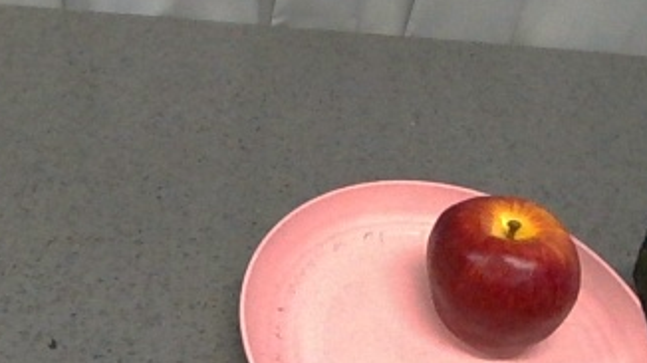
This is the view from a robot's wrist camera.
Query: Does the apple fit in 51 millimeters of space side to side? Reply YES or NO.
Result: NO
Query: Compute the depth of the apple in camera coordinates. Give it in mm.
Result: 398
